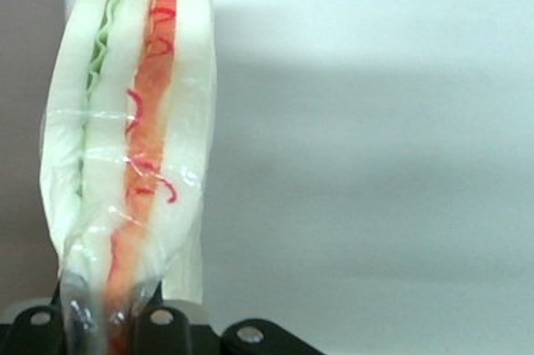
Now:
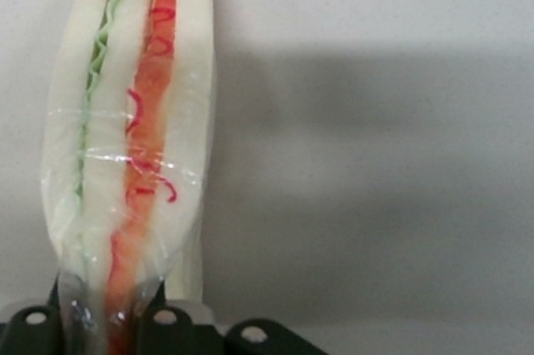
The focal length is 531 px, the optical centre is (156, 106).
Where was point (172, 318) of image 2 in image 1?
on the gripper
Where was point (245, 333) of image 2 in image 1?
on the gripper
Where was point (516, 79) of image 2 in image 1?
out of view
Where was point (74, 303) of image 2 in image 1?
on the gripper
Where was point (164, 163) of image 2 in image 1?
moved
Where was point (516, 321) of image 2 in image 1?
out of view
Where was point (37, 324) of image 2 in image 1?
on the gripper
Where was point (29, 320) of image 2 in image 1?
on the gripper
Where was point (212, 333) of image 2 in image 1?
on the gripper
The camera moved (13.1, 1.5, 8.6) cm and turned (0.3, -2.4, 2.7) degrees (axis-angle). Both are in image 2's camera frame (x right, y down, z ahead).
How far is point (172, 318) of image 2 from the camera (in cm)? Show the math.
In image 1: it moves with the camera, so can't triangulate
Depth ≈ 11.7 cm
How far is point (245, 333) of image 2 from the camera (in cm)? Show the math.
In image 1: it moves with the camera, so can't triangulate
Depth ≈ 10.9 cm
